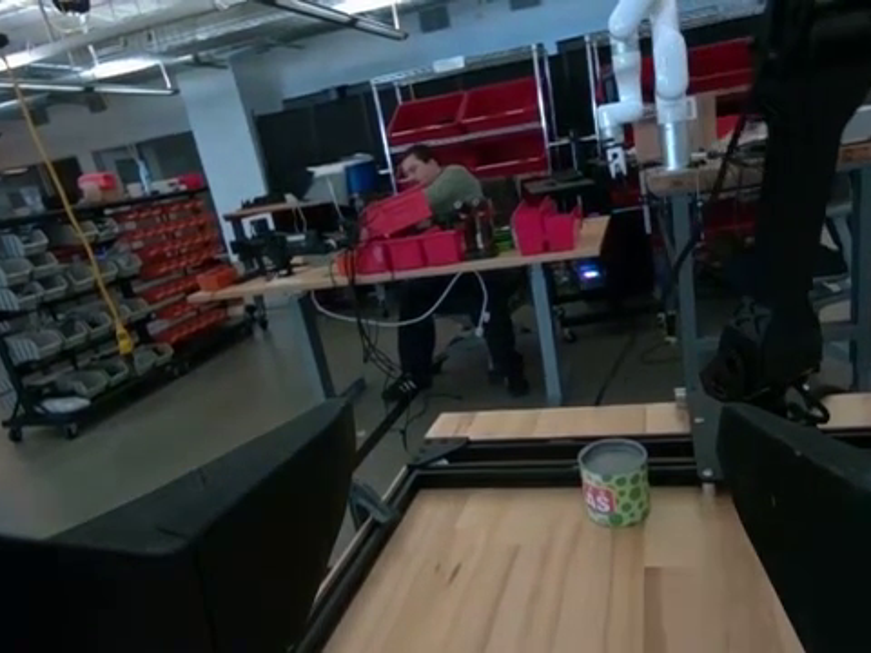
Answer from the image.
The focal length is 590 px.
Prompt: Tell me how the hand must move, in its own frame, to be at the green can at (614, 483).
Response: 9.4 cm to the right; 25.4 cm down; 35.6 cm forward

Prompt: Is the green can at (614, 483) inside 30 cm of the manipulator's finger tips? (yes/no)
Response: No

